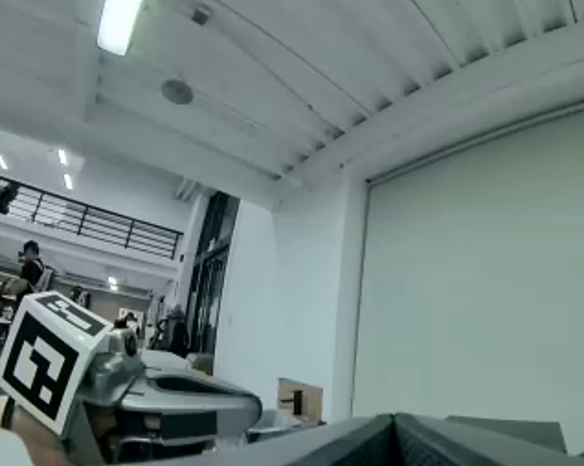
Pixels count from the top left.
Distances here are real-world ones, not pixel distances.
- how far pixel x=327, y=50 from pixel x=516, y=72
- 3.7 feet
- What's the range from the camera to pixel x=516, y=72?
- 3.7 feet
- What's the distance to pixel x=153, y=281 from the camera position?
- 22.7 feet
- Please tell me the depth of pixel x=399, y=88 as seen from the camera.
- 5.8 feet
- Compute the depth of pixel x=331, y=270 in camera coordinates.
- 6.7 feet
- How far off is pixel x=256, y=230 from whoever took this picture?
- 11.7 feet
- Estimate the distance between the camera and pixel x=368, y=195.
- 7.4 feet
